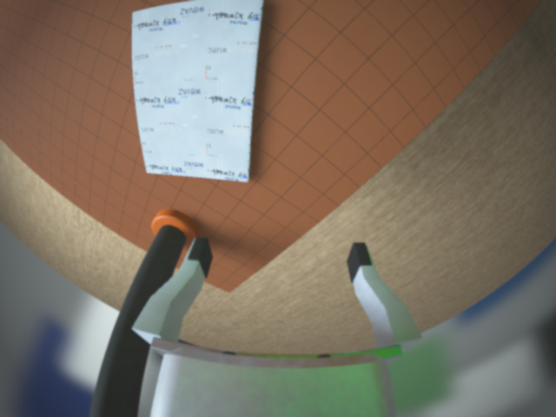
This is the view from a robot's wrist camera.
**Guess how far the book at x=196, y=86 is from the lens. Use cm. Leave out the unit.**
22.3

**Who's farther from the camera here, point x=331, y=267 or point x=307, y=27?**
point x=331, y=267

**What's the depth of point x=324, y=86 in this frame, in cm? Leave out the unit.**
23.0

